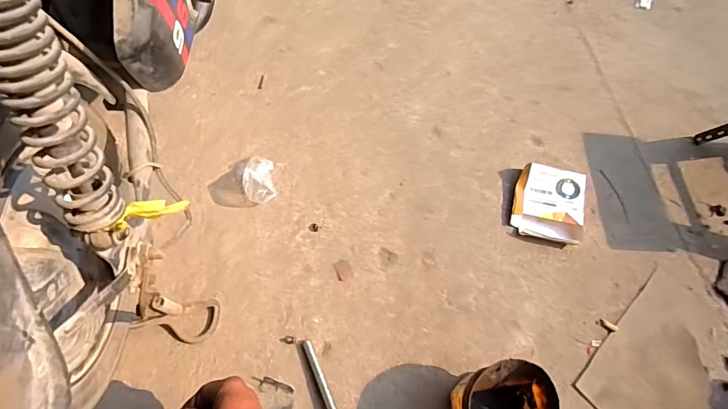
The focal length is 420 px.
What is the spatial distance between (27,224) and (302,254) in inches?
16.07

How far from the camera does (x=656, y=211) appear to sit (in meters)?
0.79

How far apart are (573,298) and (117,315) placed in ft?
2.35

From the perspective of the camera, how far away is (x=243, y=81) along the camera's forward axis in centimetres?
85.4

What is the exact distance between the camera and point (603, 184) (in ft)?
2.71

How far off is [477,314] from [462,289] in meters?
0.05

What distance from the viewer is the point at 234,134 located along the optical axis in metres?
0.81

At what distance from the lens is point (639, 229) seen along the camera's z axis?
2.579ft

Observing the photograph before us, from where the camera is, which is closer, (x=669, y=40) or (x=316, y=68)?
(x=316, y=68)

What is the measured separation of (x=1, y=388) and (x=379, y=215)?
22.20 inches

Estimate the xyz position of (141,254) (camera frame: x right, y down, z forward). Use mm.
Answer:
(-239, 53, 455)

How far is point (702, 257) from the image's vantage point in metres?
0.79

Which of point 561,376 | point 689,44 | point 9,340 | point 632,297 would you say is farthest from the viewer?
point 689,44

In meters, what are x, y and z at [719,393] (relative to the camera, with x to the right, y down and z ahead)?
(0.570, 0.303, 0.680)

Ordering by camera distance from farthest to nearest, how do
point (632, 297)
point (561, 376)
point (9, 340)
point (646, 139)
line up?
point (646, 139), point (632, 297), point (561, 376), point (9, 340)

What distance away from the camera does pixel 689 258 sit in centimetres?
79.0

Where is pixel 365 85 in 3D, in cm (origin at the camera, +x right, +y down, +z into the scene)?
(0.4, -24.8, 88.4)

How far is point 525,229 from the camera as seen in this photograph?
770 millimetres

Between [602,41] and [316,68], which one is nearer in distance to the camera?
[316,68]

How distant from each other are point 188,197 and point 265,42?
380 millimetres

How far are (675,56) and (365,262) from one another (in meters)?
0.85

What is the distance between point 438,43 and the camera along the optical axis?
94.7 cm

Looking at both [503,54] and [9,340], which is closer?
[9,340]
